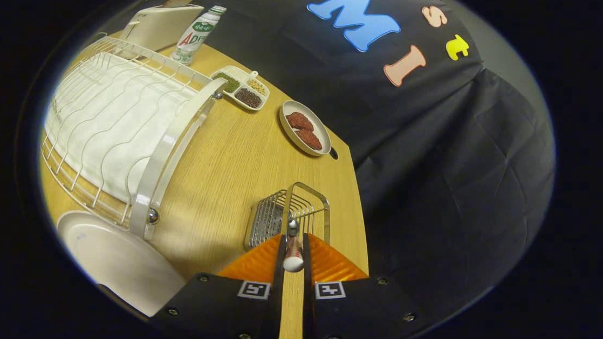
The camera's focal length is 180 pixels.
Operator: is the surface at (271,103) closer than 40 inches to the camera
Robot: Yes.
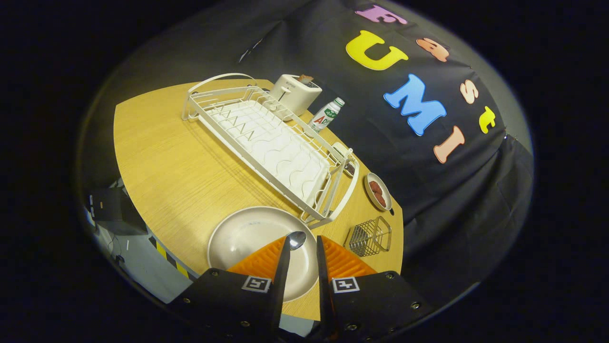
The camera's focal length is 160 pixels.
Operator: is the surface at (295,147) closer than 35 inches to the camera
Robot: Yes.
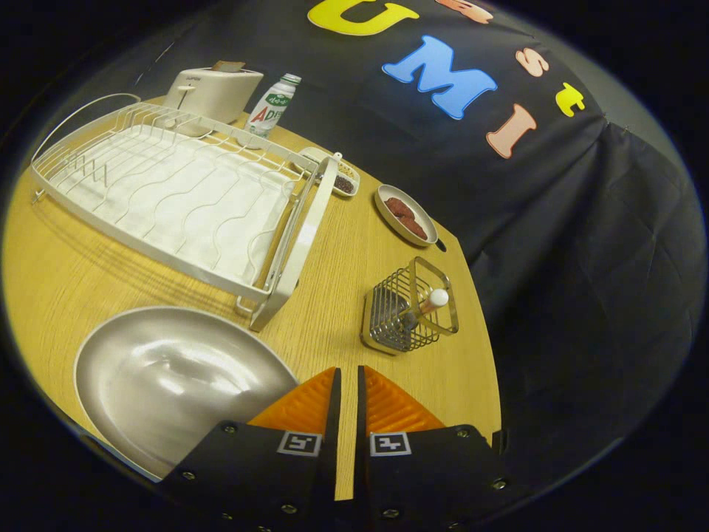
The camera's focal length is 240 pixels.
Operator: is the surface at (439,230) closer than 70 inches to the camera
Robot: Yes.
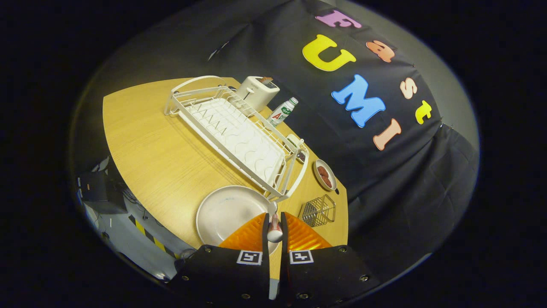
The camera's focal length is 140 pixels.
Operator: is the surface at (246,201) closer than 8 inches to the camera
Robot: No.
